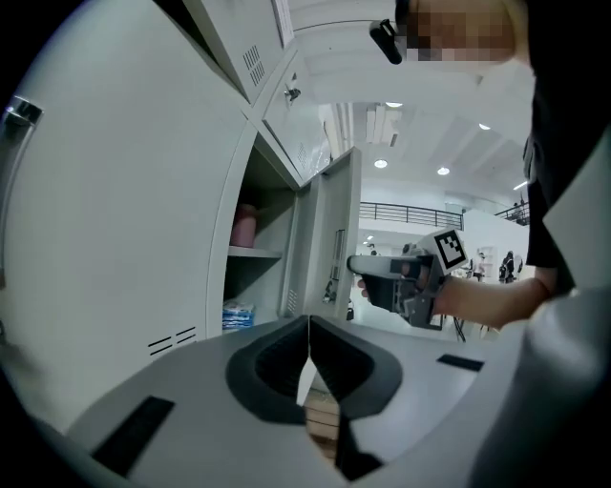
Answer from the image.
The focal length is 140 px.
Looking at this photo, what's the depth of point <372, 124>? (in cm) ~348.1cm.
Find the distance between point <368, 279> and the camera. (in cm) ~23.6cm.
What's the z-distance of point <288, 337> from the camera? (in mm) ~80mm.
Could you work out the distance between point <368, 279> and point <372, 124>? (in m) ~5.392m.
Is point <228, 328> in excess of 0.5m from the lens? Nope.
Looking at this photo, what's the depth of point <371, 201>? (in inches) ~234.7in.
